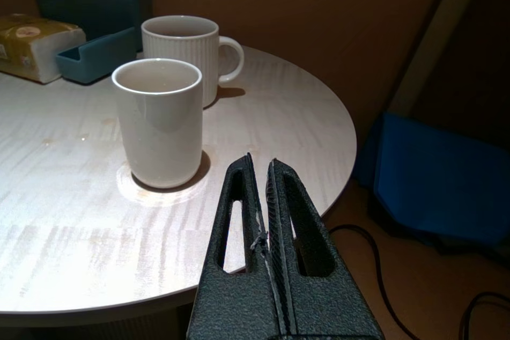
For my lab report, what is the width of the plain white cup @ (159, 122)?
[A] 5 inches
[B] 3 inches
[B]
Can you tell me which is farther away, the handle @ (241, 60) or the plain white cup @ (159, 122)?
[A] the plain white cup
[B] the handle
[B]
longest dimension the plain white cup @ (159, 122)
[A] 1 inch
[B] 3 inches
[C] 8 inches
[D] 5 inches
[D]
